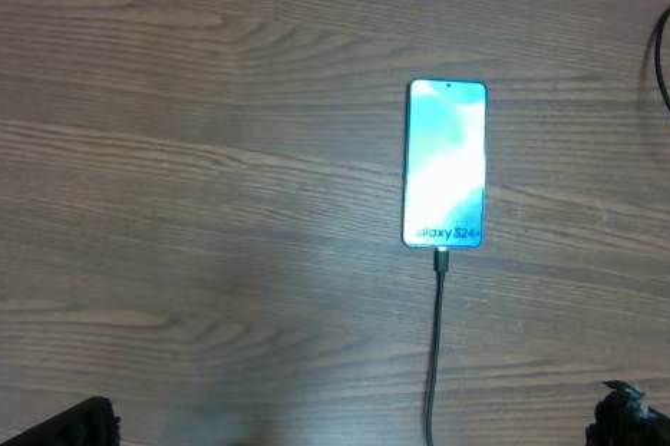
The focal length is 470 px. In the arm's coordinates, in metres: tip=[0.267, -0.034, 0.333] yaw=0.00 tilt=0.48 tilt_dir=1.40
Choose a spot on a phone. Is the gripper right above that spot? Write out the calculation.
Phone: pixel (448, 102)
Where the gripper would land: (309, 300)
Offset right in the image ~ 0.128 m
Offset up in the image ~ 0.187 m
Image right, in the arm's axes = (cos(yaw), sin(yaw)) = (cos(0.00), sin(0.00)) = (1.000, 0.000)
Image up, in the arm's axes = (-sin(yaw), cos(yaw)) = (0.000, 1.000)
Move = offset right * image right + offset up * image up = 0.128 * (1.000, 0.000) + 0.187 * (0.000, 1.000) = (0.128, 0.187) m
New position = tip + move = (0.267, -0.034) + (0.128, 0.187) = (0.395, 0.153) m
Distance to move = sqrt(0.128**2 + 0.187**2) = 0.227 m
Lined up (within 0.02 m)? 0.227 >= 0.02, so no
